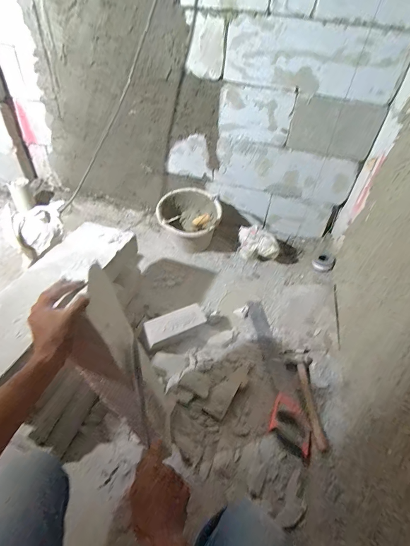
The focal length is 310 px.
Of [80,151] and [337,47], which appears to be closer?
[337,47]

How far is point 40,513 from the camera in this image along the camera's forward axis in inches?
19.51

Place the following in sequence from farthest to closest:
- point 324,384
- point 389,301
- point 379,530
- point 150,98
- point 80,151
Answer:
point 80,151 > point 150,98 > point 324,384 > point 389,301 > point 379,530

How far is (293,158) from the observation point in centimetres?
126.3

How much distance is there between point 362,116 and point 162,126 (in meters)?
0.771

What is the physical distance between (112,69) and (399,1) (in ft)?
3.217

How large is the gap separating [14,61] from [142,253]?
0.935 m

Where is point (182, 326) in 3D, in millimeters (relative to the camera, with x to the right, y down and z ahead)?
(-72, 172, 985)

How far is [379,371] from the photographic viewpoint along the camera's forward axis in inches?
29.38

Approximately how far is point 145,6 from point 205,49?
240 mm

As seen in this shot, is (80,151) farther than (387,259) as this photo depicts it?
Yes

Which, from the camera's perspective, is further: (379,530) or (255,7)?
(255,7)

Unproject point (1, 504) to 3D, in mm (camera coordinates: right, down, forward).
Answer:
(-311, 354, 471)

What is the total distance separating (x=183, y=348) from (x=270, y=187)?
2.650ft

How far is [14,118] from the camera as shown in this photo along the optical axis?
1.396 m

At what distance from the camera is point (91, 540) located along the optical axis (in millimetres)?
705

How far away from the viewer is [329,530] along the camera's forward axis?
27.72 inches

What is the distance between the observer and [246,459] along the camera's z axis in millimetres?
839

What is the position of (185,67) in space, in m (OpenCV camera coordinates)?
(-0.071, -0.755, 1.131)

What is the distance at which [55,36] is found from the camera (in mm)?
1148

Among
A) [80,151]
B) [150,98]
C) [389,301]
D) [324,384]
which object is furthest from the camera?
[80,151]

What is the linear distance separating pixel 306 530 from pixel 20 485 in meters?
0.648

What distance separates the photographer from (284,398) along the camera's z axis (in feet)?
3.076
